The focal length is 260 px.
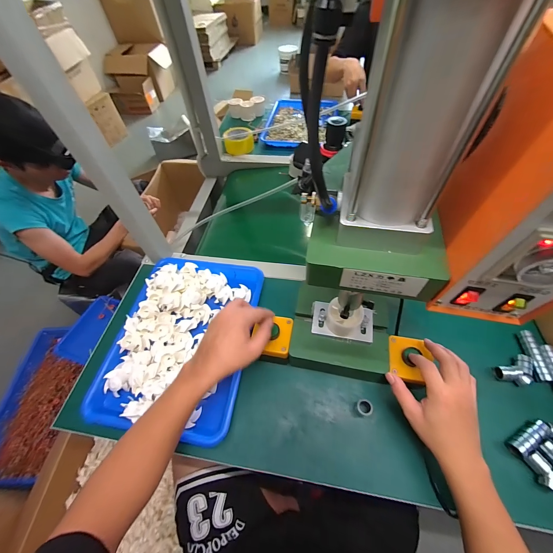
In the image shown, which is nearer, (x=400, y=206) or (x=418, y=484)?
(x=400, y=206)

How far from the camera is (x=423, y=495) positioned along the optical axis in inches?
14.36

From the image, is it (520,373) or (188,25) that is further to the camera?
(188,25)

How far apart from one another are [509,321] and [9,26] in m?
0.600

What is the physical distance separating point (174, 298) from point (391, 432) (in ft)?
1.450

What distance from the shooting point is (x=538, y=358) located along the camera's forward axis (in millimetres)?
437

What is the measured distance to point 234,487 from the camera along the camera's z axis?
1.712 feet

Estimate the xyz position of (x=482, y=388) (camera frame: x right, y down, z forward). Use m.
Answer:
(0.385, 0.209, 0.483)

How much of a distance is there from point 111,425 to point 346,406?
1.240 feet

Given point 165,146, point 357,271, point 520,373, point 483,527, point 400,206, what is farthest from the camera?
point 165,146

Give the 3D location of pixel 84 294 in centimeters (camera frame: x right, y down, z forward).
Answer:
(-81.7, 7.8, 109.6)

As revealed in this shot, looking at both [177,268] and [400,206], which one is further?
[177,268]

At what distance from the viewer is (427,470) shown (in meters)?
0.379

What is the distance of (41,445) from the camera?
973 mm

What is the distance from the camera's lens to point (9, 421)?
39.65 inches

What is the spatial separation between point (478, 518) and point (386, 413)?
14.7cm

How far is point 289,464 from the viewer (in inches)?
15.34

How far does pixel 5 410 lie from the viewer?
100.3 cm

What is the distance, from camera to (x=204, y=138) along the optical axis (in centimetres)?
83.4

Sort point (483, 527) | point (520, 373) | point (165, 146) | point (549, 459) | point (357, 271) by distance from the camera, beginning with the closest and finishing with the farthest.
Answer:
point (357, 271), point (483, 527), point (549, 459), point (520, 373), point (165, 146)

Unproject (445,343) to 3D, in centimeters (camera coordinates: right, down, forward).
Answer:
(34.3, 13.5, 52.5)

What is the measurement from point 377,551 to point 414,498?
0.747ft

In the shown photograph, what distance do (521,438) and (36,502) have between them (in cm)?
109.1
